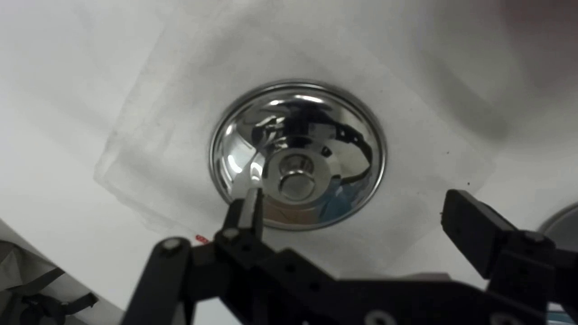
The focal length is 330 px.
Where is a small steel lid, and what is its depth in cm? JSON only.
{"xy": [303, 136], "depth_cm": 16.2}
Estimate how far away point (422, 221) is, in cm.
19.6
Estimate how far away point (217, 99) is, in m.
0.16
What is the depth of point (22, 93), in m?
0.18
